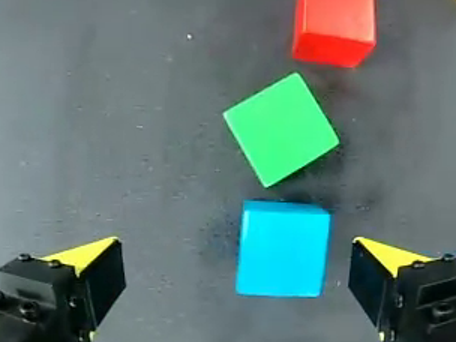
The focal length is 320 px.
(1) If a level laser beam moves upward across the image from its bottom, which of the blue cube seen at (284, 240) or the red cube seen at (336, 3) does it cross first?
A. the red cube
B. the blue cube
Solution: B
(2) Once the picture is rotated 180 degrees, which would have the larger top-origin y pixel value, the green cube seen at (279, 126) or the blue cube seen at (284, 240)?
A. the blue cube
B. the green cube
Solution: B
